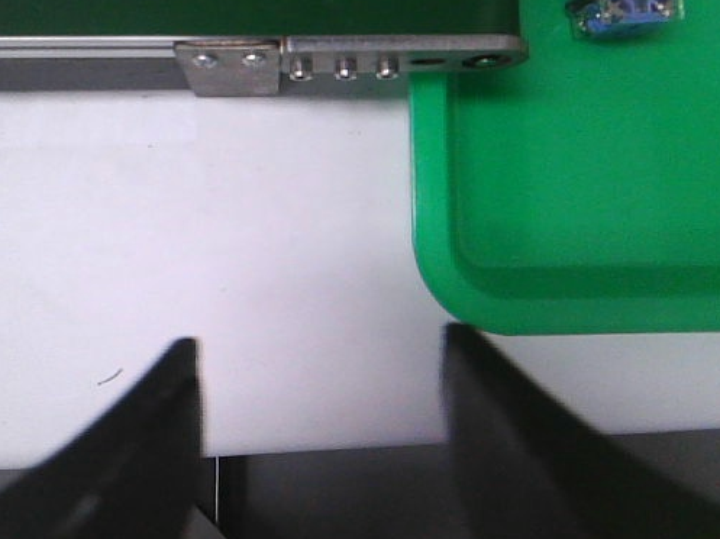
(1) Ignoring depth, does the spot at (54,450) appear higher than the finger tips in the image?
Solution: No.
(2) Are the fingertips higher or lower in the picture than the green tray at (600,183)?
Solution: Lower.
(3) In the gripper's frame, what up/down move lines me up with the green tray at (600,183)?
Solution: Down 0.031 meters.
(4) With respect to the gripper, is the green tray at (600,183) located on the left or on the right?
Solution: Right.
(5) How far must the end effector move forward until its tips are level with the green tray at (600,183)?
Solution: 0.185 meters.
